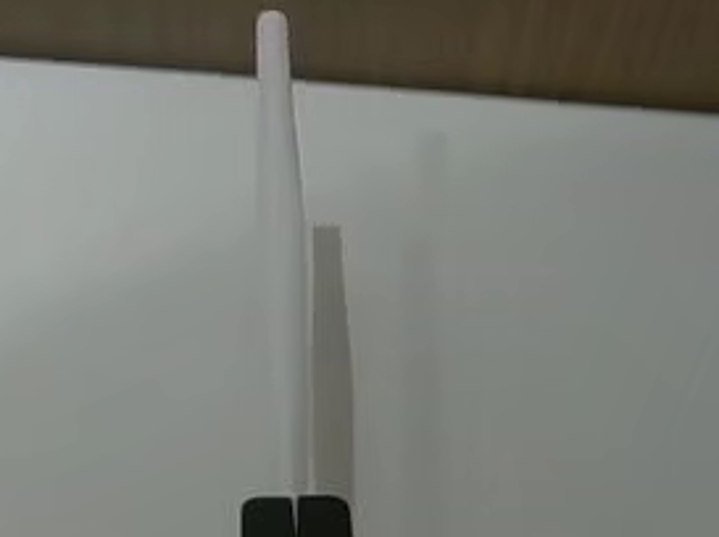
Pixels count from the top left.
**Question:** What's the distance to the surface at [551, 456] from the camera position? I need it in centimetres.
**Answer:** Maybe 27.3 centimetres.

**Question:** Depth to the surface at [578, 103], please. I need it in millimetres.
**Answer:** It's roughly 399 millimetres from the lens.

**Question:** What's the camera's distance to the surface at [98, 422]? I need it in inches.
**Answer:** About 10.0 inches from the camera.

